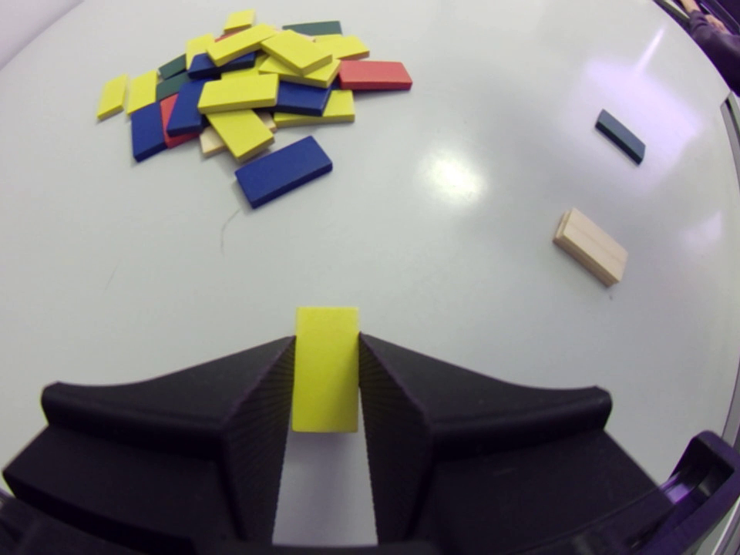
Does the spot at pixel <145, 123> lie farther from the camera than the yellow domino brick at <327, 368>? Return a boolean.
true
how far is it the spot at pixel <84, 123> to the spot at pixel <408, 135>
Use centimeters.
Somewhere around 22.3 centimeters.
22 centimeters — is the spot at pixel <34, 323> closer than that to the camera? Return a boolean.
true
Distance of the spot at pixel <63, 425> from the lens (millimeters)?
The spot at pixel <63, 425> sits about 40 millimeters away.
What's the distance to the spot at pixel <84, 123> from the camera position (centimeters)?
The camera is 16.8 centimeters from the spot at pixel <84, 123>.
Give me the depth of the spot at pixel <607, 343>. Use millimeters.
Roughly 136 millimeters.
